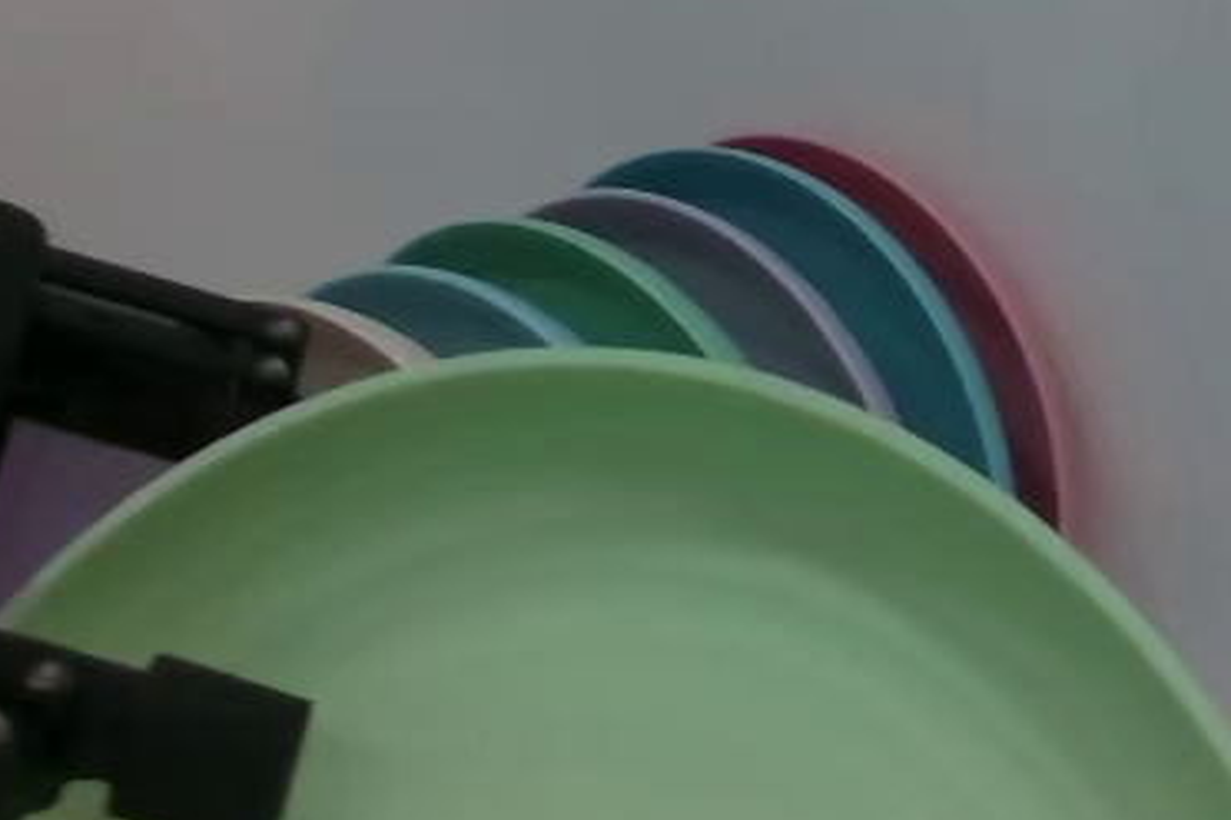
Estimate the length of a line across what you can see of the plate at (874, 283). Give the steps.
Actual size ≈ 11.8 cm
Opposite edges: (664, 149), (991, 400)
Apparent size = √((991 − 664)² + (400 − 149)²) = 412 px
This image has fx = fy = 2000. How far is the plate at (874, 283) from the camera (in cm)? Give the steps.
Depth = focal length × actual size / apparent size = 2000 × 11.8 / 412 = 57.3 cm
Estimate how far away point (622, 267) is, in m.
0.500
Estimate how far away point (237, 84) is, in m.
0.729
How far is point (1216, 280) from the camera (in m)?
0.530
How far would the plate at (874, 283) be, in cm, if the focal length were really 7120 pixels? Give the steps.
Depth = focal length × actual size / apparent size = 7120 × 11.8 / 412 = 203.9 cm
